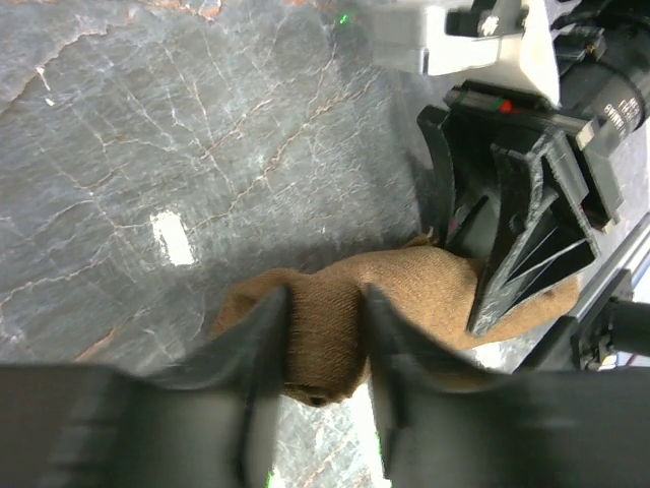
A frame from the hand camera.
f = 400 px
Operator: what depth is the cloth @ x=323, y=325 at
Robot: roughly 5.3 inches
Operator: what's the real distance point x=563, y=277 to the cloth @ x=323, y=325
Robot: roughly 6.1 inches
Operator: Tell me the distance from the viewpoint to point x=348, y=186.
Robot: roughly 8.4 inches
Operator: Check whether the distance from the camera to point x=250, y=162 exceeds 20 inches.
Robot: no
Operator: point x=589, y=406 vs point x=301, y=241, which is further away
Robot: point x=301, y=241
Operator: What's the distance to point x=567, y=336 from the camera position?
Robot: roughly 16.4 inches
